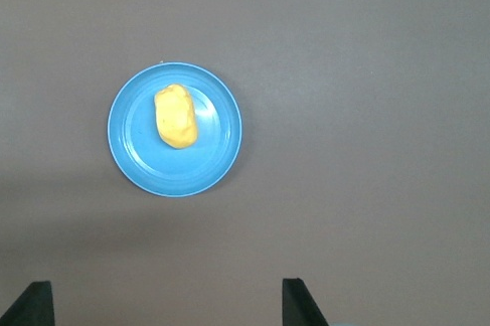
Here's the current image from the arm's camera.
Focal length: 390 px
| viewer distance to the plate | 58.6 cm. |
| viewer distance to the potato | 54.9 cm. |
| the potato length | 9.3 cm. |
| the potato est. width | 5.6 cm. |
